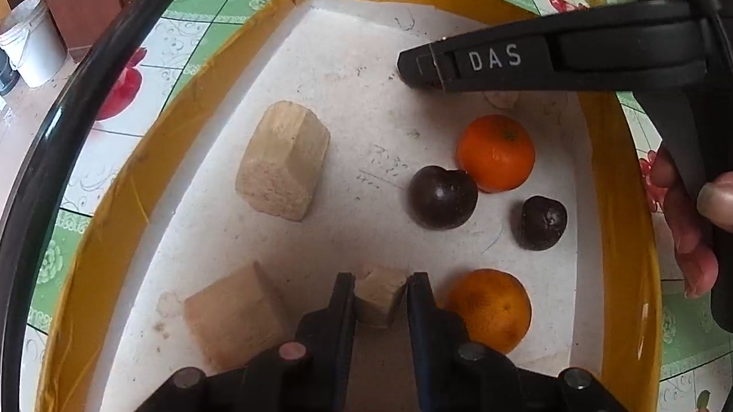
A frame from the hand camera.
> Is the beige chunk at pixel (279, 172) too wide to fit in a gripper that opens to 1.1 centimetres? (yes/no)
yes
> To place the orange at pixel (491, 300) at the horizontal centre of the image, should we move it left or right?
left
> When the orange at pixel (491, 300) is moved to the beige chunk at pixel (279, 172), does it go right or left in the photo?
left
> Which direction in the image, down or up, should the orange at pixel (491, 300) be moved toward the beige chunk at pixel (279, 172)?
up
